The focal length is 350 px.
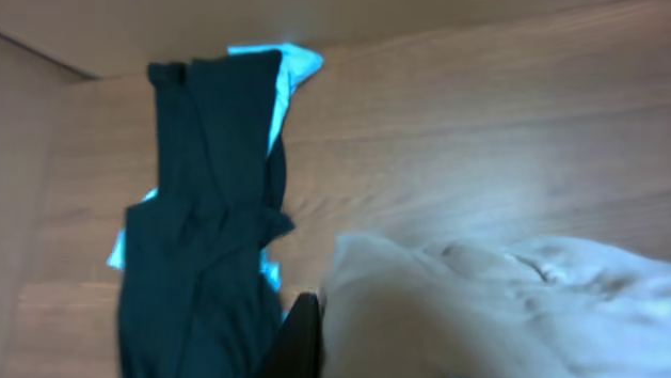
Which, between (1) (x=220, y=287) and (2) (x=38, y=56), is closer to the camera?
(1) (x=220, y=287)

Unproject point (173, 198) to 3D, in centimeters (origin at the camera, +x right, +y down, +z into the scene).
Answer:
(-24.7, 1.4, 52.7)

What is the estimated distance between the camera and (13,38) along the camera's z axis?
1.845ft

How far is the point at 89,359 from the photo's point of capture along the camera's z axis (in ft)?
1.72

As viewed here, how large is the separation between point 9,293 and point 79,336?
162 millimetres

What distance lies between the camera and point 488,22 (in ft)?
1.66

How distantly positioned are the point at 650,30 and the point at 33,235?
3.301ft

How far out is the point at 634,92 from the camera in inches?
17.17

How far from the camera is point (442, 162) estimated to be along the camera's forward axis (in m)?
0.47

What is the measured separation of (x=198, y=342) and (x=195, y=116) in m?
0.34

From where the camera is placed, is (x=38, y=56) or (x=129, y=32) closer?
(x=129, y=32)

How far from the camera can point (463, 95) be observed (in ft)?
1.60

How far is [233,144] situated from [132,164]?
0.692 feet

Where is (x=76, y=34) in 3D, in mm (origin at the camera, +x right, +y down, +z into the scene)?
(-405, -241, 537)

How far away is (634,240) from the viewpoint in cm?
39.6

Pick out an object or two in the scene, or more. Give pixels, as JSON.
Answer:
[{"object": "cloth", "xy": [494, 306]}]

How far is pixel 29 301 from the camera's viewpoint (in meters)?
0.58

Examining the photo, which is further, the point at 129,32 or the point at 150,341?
the point at 129,32
